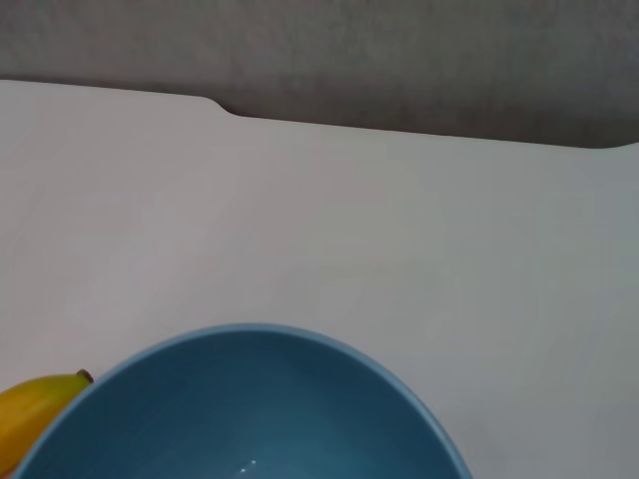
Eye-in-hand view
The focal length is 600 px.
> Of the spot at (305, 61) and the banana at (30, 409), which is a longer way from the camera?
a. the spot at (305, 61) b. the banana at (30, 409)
a
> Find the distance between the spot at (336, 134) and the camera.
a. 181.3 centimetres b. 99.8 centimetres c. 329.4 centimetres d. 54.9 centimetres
d
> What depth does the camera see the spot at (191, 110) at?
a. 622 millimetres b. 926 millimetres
a
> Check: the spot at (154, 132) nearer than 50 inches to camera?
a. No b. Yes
b
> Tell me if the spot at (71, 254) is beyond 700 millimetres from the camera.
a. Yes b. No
b
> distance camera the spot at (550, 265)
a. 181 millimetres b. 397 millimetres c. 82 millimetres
b
